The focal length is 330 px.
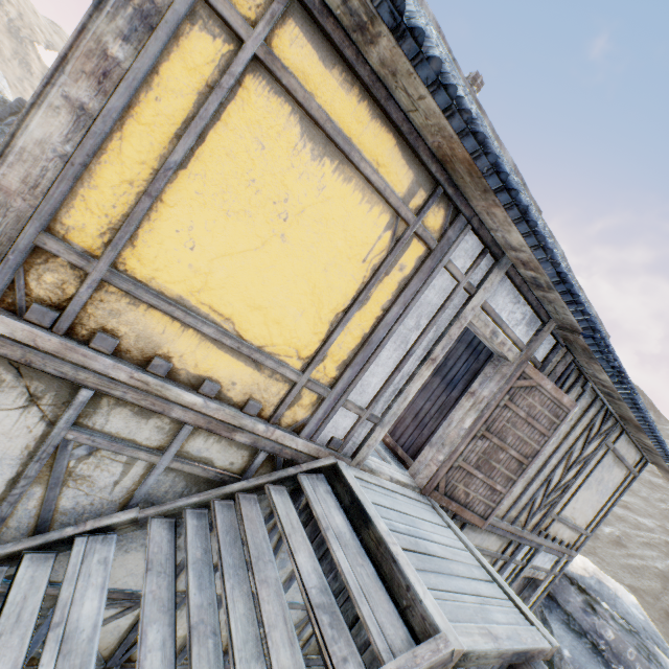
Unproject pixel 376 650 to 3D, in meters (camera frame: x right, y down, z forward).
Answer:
(0.25, 1.90, 2.01)

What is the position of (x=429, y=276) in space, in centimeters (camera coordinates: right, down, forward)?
(95, -58, 334)

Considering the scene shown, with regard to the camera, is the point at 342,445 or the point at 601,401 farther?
the point at 601,401

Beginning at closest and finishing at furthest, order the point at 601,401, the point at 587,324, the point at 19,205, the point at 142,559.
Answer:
1. the point at 19,205
2. the point at 142,559
3. the point at 587,324
4. the point at 601,401

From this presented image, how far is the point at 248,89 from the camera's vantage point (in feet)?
7.30

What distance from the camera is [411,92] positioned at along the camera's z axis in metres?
2.29

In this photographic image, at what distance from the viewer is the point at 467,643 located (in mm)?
2191

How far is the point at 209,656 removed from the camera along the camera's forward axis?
1984 millimetres

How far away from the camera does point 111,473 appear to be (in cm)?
270

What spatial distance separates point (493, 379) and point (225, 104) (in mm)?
4222

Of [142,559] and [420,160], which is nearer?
[420,160]

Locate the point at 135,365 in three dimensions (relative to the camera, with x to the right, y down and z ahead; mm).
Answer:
(-1503, 233, 2525)

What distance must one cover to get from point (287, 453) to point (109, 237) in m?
2.35

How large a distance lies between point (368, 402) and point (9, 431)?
292 centimetres

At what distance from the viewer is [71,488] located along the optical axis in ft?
8.57

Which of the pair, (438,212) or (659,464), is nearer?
(438,212)

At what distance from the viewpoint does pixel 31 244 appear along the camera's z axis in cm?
202

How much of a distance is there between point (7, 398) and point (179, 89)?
231 cm

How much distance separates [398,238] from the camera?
307cm

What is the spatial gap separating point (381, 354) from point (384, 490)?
1.54 m

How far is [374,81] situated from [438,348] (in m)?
2.51

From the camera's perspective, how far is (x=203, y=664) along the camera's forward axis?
194 cm

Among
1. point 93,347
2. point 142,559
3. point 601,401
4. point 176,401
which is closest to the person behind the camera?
point 93,347
